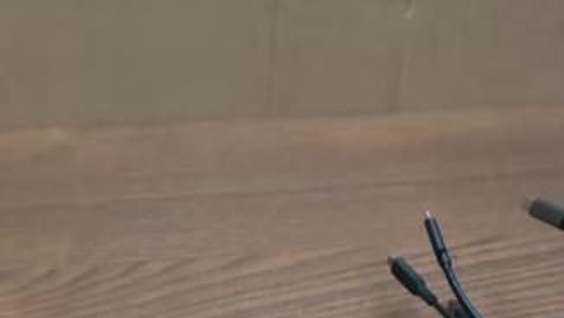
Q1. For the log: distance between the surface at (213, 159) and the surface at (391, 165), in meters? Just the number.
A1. 0.167

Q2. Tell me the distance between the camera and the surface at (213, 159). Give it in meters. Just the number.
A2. 0.534

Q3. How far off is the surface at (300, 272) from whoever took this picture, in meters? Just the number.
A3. 0.390

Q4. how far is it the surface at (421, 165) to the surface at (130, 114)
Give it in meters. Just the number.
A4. 0.298

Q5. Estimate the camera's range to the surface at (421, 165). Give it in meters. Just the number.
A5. 0.551

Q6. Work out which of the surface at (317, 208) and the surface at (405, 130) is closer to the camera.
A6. surface at (317, 208)

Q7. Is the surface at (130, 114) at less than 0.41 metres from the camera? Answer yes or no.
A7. no

